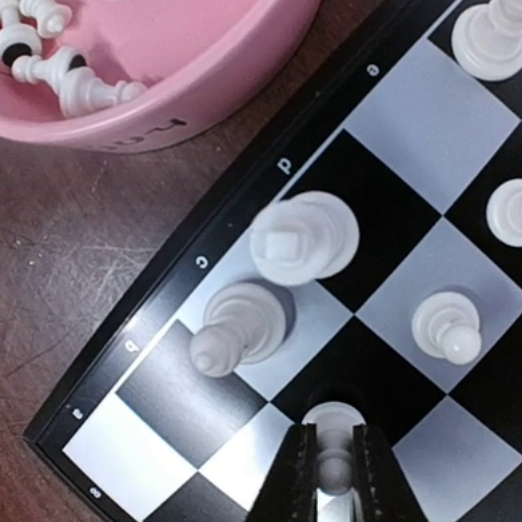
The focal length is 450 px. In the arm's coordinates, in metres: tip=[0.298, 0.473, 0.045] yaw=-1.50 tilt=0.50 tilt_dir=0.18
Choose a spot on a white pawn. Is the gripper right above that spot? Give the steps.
White pawn: pixel (334, 425)
Spot straight below the gripper: (334, 447)
Gap right in the picture ≈ -0.001 m
Gap up in the picture ≈ 0.005 m
Picture right, in the arm's axes = (cos(yaw), sin(yaw)) = (cos(-1.50), sin(-1.50)) = (0.071, -0.997)
Picture up, in the arm's axes = (-sin(yaw), cos(yaw)) = (0.997, 0.071)
Move = gap right * picture right + gap up * picture up = -0.001 * (0.071, -0.997) + 0.005 * (0.997, 0.071) = (0.005, 0.001) m
Goal = tip + move = (0.298, 0.473) + (0.005, 0.001) = (0.303, 0.474) m
Length of the move = sqrt(0.005^2 + 0.001^2) = 0.005 m
Lined up (within 0.02 m)? 0.005 < 0.02, so yes
